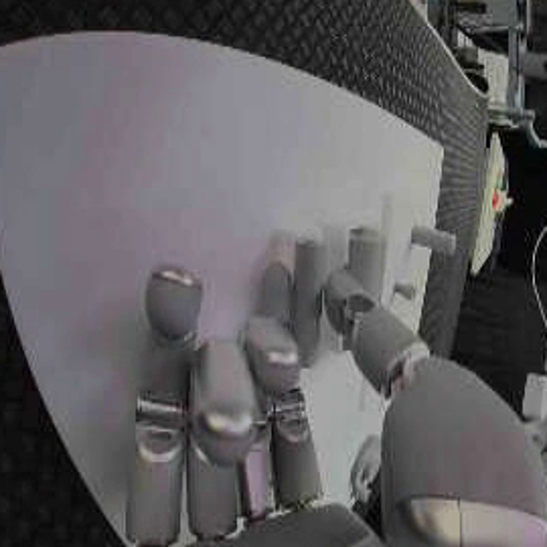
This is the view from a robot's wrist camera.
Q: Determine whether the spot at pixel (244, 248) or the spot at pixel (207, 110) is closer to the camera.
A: The spot at pixel (207, 110)
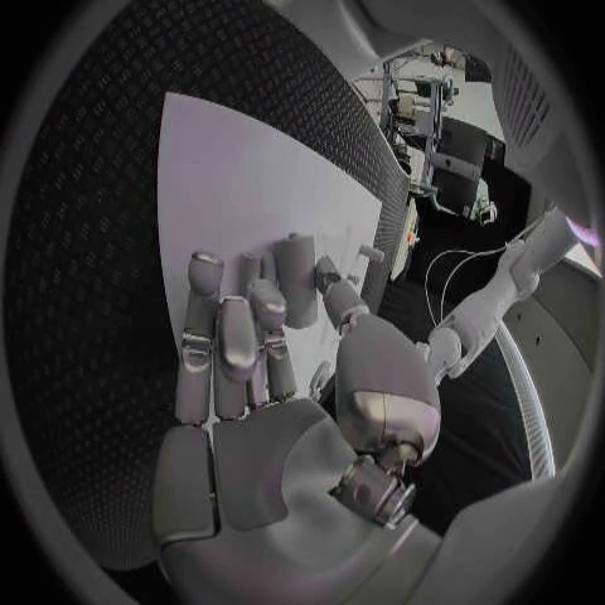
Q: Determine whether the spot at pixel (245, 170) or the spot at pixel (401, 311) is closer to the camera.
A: The spot at pixel (245, 170)
